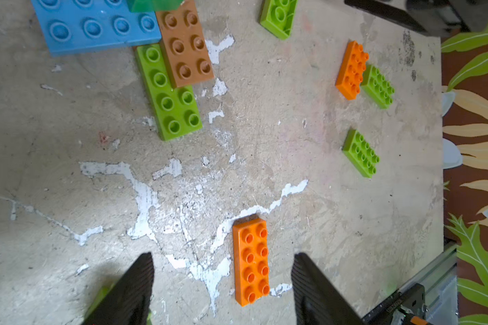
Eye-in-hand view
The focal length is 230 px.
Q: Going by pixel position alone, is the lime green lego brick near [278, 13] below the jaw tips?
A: no
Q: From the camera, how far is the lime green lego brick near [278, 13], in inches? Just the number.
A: 9.0
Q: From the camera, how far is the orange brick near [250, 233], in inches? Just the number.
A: 8.0
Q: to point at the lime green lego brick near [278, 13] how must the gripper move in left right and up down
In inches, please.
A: right by 2.0, up by 3.4
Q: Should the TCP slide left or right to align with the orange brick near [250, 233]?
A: right
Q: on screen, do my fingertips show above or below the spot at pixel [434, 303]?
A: above
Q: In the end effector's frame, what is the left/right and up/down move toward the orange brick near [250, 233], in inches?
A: right by 0.8, down by 2.9
